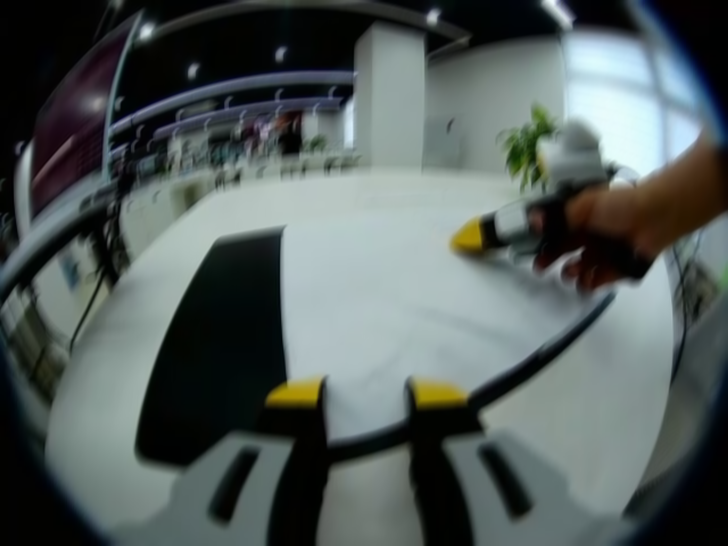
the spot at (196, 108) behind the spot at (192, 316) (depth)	334.7 cm
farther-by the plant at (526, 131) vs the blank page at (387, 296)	41.9 cm
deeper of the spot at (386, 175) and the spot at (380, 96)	the spot at (380, 96)
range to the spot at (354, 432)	9.6 cm
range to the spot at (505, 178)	232.2 cm
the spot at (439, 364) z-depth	12.9 cm
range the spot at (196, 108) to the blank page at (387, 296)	649.9 cm
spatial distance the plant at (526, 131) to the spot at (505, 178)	210.4 cm
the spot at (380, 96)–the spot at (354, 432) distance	299.1 cm
